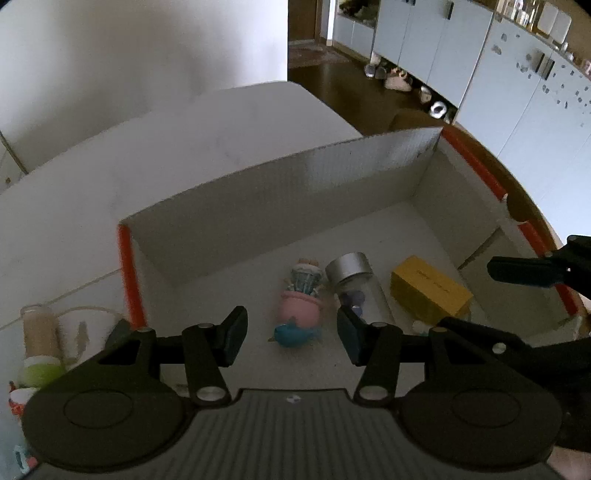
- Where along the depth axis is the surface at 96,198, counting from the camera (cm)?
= 30.3
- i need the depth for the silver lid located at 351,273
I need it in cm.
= 22.3
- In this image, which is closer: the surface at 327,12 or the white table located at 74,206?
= white table located at 74,206
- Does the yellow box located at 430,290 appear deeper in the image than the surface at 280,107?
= No.
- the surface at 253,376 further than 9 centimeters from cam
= Yes.
